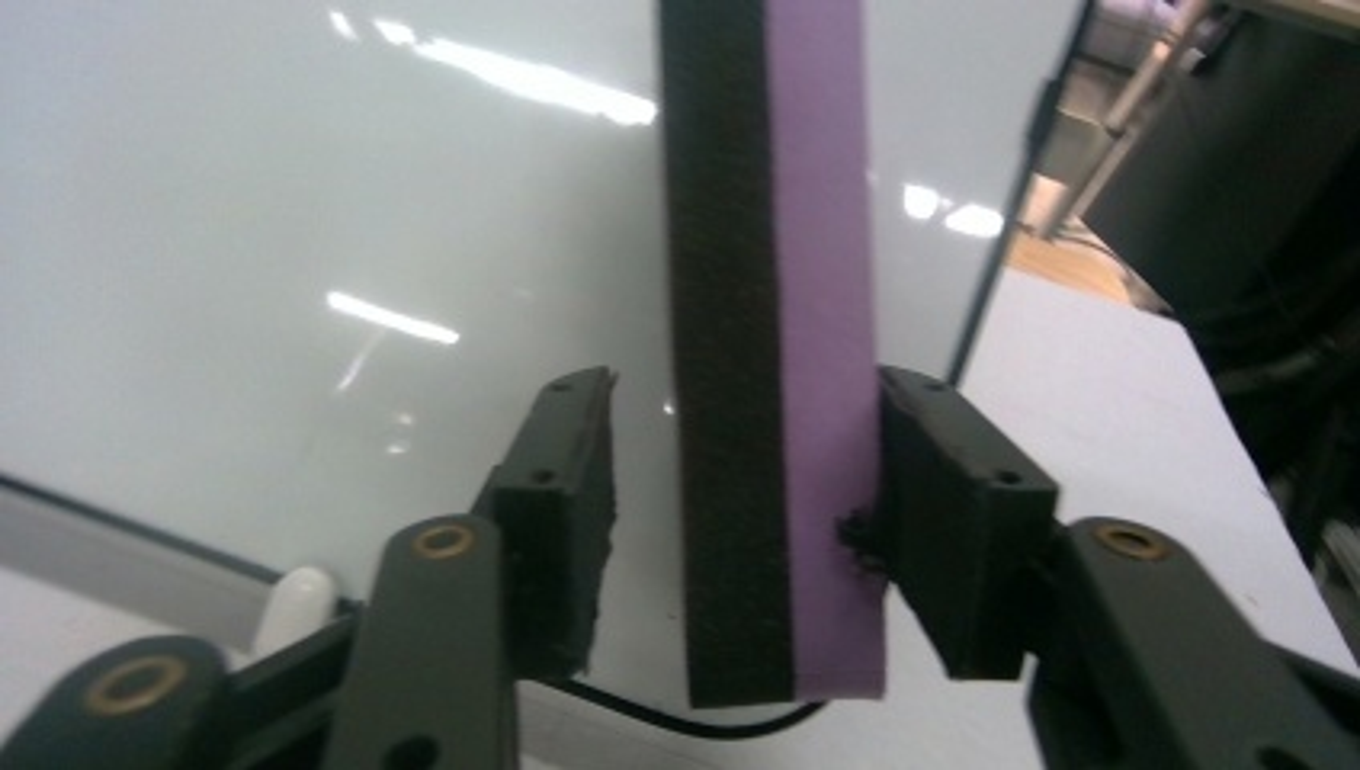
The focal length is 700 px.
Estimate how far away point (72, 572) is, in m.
0.17
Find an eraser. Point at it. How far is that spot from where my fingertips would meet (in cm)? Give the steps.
Where the fingertips would meet: at (734, 425), depth ≈ 11.2 cm
Eraser: at (771, 322), depth ≈ 8.6 cm
Forward = object depth − fingertip depth = 8.6 − 11.2 = -2.6 cm
Right of the fingertips ≈ 0.3 cm
Down from the fingertips ≈ -1.4 cm
Total distance = √(forward² + right² + down²) = √((-2.6)² + 0.3² + (-1.4)²) = 3.0 cm
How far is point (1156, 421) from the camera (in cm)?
31.6
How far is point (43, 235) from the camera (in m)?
0.15
